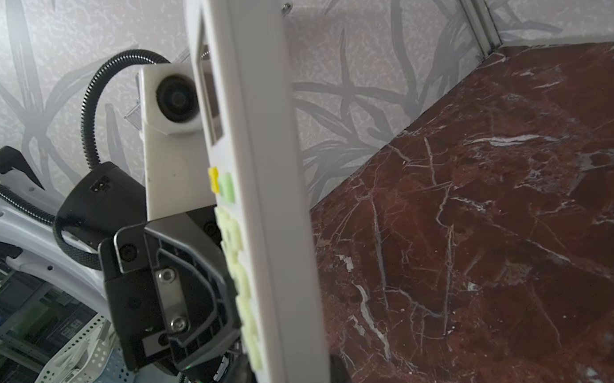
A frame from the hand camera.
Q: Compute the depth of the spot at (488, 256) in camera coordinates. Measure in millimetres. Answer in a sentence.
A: The camera is separated from the spot at (488, 256) by 349 millimetres.
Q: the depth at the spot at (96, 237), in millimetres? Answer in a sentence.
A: The camera is separated from the spot at (96, 237) by 196 millimetres.
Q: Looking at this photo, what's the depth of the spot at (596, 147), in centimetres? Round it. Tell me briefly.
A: The depth of the spot at (596, 147) is 36 centimetres.
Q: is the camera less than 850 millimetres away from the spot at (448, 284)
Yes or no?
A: Yes.
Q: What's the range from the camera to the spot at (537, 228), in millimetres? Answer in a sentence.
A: The spot at (537, 228) appears at a camera distance of 336 millimetres.
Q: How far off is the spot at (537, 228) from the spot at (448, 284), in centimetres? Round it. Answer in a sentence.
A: The segment joining the spot at (448, 284) and the spot at (537, 228) has a length of 11 centimetres.
